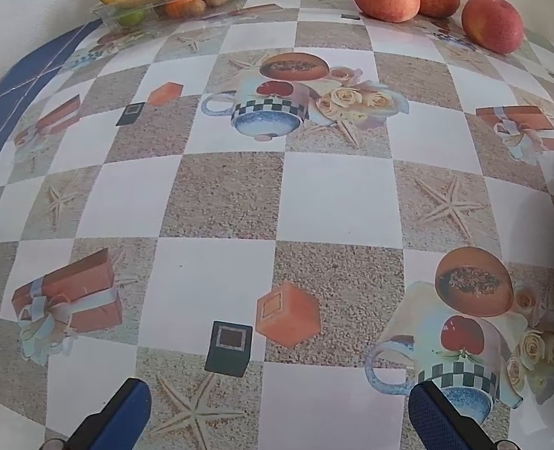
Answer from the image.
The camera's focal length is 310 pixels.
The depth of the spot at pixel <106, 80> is twenty-six centimetres.
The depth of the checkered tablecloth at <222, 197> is eighteen centimetres.
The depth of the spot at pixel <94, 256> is seventeen centimetres.
